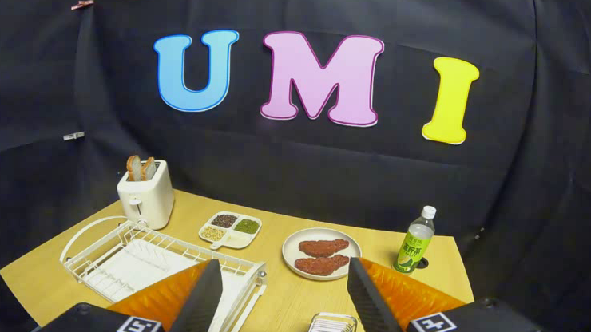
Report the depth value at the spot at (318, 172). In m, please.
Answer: Roughly 0.808 metres.
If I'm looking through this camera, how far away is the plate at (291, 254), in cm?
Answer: 60.5 centimetres from the camera.
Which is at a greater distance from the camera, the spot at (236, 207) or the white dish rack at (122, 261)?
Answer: The spot at (236, 207) is the farther one.
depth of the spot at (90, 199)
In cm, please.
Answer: Close to 91.7 centimetres.
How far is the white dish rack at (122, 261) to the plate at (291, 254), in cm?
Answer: About 42.4 centimetres apart.
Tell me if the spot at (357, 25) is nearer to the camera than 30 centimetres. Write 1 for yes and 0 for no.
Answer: 0
